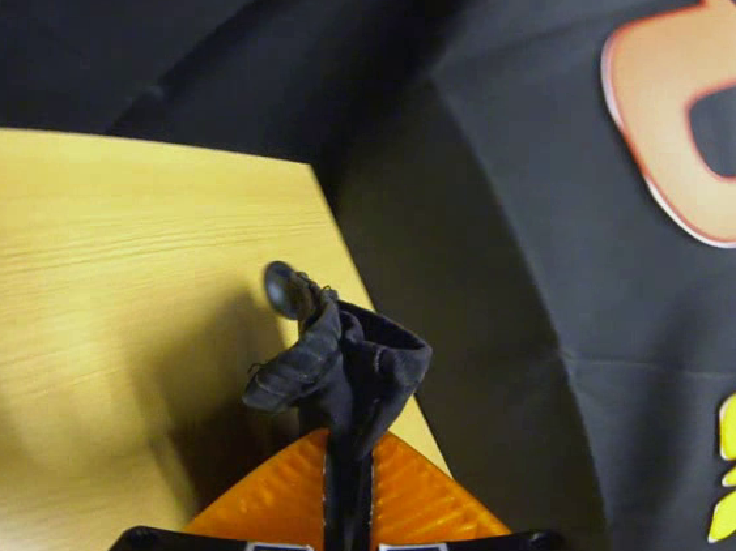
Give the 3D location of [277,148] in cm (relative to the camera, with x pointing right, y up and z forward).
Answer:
(-12.5, 20.1, 54.7)

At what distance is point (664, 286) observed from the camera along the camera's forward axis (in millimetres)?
334

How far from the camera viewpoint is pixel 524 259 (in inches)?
14.87

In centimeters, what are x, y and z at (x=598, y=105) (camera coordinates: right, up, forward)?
(22.1, 18.3, 32.5)

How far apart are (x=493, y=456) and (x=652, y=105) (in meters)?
0.473

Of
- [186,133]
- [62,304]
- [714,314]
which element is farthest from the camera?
[186,133]

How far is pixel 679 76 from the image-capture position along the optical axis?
11.52 inches

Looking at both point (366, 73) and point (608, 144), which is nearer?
point (608, 144)

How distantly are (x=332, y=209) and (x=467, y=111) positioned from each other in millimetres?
208

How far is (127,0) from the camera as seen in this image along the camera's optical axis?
36.8 cm

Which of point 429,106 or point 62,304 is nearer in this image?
point 62,304

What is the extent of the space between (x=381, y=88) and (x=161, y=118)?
345mm

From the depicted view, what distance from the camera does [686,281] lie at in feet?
1.067

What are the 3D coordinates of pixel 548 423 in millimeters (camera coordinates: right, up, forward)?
(199, -186, 405)

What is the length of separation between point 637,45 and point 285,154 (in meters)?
0.470

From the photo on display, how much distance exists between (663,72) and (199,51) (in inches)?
22.74

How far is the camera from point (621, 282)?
0.349 meters

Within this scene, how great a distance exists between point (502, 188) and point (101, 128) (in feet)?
1.851

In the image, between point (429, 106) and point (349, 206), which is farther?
point (349, 206)

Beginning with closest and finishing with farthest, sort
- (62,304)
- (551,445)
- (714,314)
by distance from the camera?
(62,304), (714,314), (551,445)

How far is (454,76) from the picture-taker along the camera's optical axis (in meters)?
0.373

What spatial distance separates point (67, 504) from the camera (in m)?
0.154

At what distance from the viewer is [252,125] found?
0.544 metres
